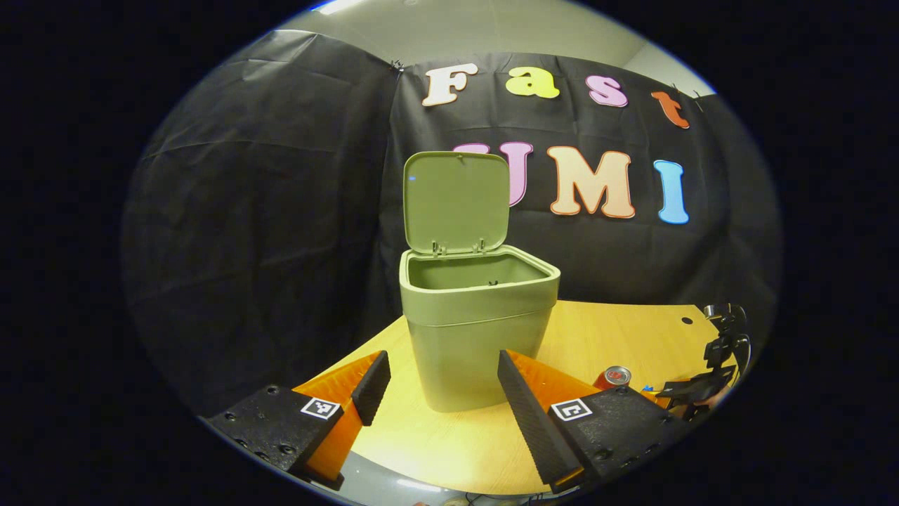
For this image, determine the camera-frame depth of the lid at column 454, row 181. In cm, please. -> 33.7
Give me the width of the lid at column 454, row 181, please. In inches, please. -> 6.9
